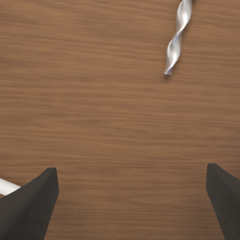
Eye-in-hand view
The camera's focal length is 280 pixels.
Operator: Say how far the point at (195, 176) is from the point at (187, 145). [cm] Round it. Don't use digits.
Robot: Three centimetres
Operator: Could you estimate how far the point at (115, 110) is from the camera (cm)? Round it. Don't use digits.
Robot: Nineteen centimetres
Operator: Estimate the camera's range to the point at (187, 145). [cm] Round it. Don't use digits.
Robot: Twenty centimetres
